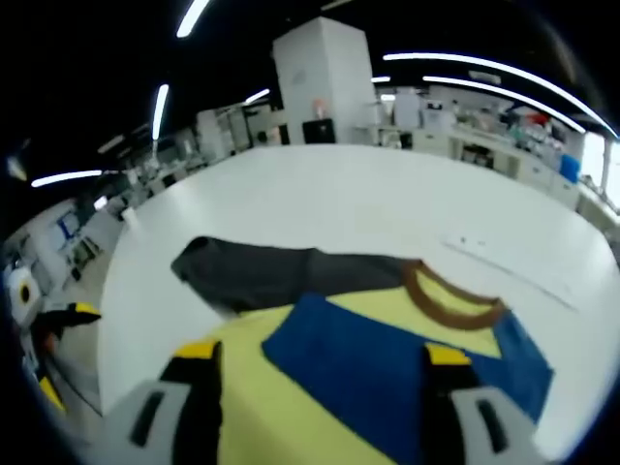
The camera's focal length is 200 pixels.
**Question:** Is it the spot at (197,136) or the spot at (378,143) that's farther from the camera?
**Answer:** the spot at (197,136)

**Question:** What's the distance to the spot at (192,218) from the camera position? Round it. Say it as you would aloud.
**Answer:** fifty-one centimetres

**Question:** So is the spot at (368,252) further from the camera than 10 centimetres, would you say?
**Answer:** yes

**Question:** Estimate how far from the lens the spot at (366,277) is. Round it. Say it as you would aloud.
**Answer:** twenty-four centimetres

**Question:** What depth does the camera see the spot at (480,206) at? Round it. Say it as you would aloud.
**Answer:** thirty-four centimetres

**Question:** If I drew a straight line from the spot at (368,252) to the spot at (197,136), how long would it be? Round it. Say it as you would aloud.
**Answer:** six hundred twenty centimetres

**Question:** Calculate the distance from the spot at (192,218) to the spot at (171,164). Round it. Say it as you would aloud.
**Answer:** five hundred fifty-eight centimetres

